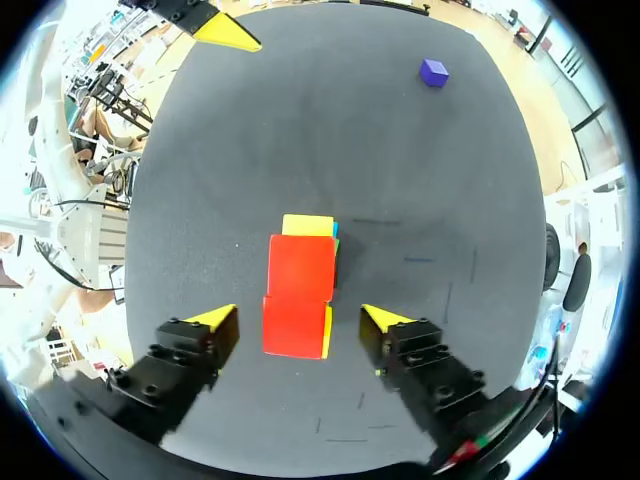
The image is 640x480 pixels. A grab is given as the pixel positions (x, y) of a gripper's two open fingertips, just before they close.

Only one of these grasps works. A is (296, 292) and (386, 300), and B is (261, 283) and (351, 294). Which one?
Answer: B

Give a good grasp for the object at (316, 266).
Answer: [[261, 284], [351, 291]]

